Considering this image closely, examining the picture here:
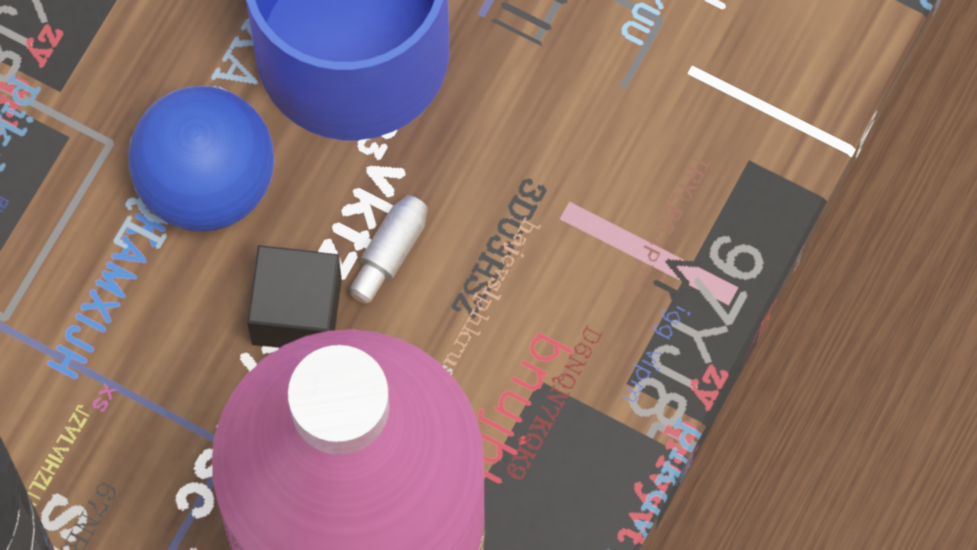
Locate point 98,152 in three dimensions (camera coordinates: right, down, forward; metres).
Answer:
(-0.155, -0.049, 1.481)

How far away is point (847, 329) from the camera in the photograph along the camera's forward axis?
2.294m

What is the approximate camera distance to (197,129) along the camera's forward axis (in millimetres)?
1423

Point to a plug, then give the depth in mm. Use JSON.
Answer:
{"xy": [389, 247], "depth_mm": 1453}

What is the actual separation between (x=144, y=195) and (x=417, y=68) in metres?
0.116

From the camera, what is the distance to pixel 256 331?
143.6cm

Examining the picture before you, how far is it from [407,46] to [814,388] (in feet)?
3.007

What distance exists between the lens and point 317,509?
116.3 centimetres

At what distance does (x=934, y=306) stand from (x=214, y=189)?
95.4 cm

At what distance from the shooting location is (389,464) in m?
1.155

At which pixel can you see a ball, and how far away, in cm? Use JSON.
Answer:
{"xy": [201, 158], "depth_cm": 142.1}

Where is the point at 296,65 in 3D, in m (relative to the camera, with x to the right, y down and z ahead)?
(-0.073, -0.080, 1.415)

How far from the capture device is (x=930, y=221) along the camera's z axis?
2.315 metres

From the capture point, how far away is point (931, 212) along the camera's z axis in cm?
231.7

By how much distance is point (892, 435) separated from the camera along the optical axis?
227.4 centimetres

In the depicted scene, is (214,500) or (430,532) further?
(214,500)

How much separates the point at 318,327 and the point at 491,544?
10.7cm

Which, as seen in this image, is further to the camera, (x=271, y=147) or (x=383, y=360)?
(x=271, y=147)
